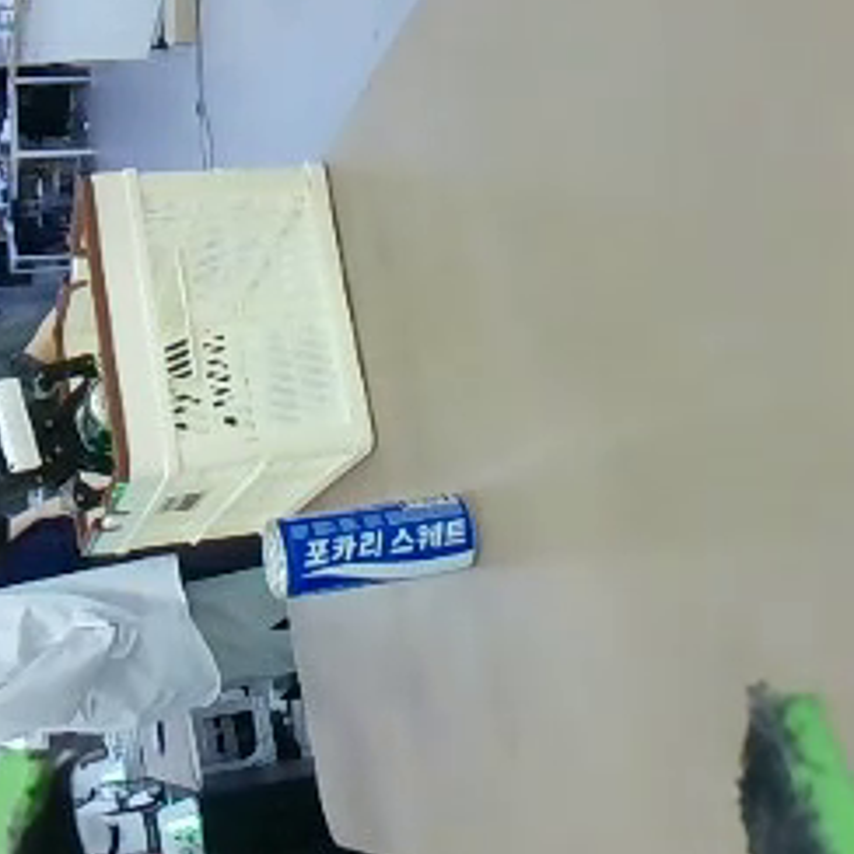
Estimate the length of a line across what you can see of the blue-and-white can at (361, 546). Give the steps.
Actual size: about 13.5 cm
Opposite edges: (268, 561), (472, 530)
Size in the image = sqrt((472 - 268)^2 + (561 - 530)^2) = 206 px
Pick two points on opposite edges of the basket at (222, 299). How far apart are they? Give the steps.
Actual size: about 19.8 cm
Opposite edges: (103, 364), (355, 355)
Size in the image = sqrt((355 - 103)^2 + (364 - 355)^2) = 252 px
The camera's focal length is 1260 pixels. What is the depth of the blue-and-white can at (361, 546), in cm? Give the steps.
Depth = focal length * actual size / size in the image = 1260 * 13.5 / 206 = 82.6 cm
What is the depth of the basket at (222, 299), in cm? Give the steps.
Depth = focal length * actual size / size in the image = 1260 * 19.8 / 252 = 99.0 cm
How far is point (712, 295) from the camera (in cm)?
54.8
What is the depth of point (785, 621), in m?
0.518
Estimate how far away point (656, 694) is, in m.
0.623
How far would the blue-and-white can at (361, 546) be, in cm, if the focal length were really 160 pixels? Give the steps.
Depth = focal length * actual size / size in the image = 160 * 13.5 / 206 = 10.5 cm
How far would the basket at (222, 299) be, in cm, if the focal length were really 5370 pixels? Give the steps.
Depth = focal length * actual size / size in the image = 5370 * 19.8 / 252 = 421.9 cm
